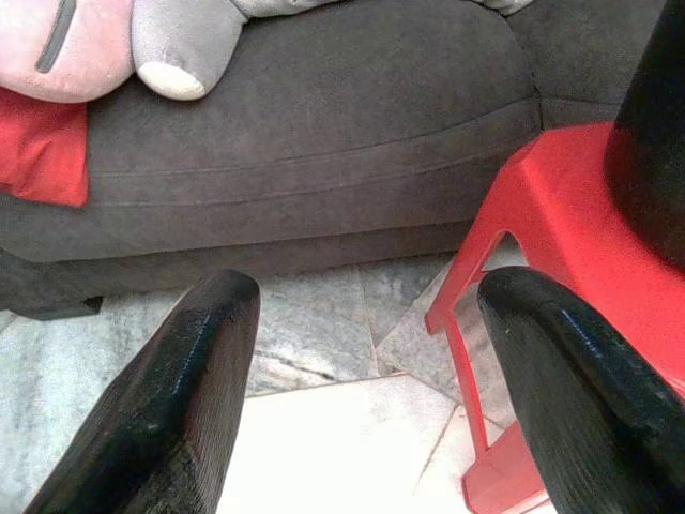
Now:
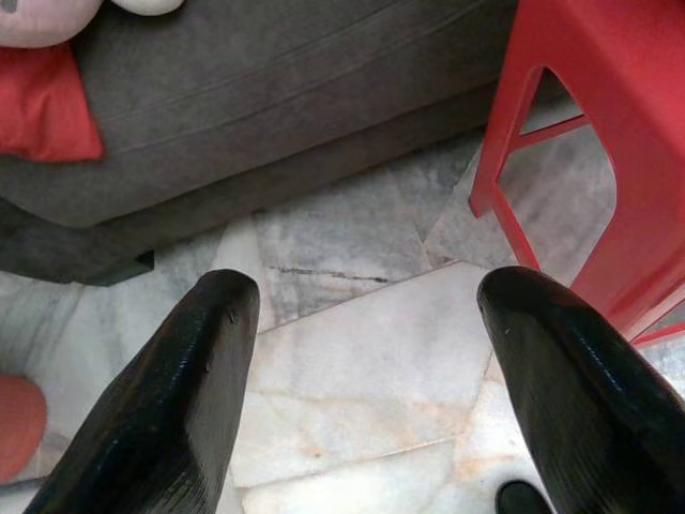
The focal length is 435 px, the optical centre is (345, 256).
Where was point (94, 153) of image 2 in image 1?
[78, 201]
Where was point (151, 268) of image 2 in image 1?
[96, 312]
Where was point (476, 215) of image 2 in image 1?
[430, 332]
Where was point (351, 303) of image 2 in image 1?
[293, 394]
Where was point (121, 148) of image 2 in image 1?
[106, 202]
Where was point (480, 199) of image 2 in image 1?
[435, 318]
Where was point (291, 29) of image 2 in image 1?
[297, 140]
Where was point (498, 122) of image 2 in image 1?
[464, 259]
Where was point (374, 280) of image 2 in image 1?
[320, 375]
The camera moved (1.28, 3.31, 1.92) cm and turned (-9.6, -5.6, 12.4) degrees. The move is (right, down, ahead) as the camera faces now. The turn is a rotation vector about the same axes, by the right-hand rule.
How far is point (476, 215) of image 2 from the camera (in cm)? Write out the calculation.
In image 1: (430, 332)
Lens distortion: small
Corrected for the turn = (430, 332) rotated by (9.6, 5.6, -12.4) degrees = (480, 235)
Shift in y = 235 - 215 = 20 px
Pixels from centre = 235 - 256 = -21 px
Depth = (focal length * move down - pixels from centre * move ahead) / shift = (435 * 3.31 - (-21) * 1.92) / 20 = (1439.85 - (-40.32)) / 20 = 1480.17 / 20 = 74.0 cm
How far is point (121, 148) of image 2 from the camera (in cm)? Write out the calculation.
In image 1: (106, 202)
Lens distortion: small
Corrected for the turn = (106, 202) rotated by (9.6, 5.6, -12.4) degrees = (140, 179)
Shift in y = 179 - 148 = 31 px
Pixels from centre = 179 - 256 = -77 px
Depth = (focal length * move down - pixels from centre * move ahead) / shift = (435 * 3.31 - (-77) * 1.92) / 31 = (1439.85 - (-147.84)) / 31 = 1587.69 / 31 = 51.2 cm
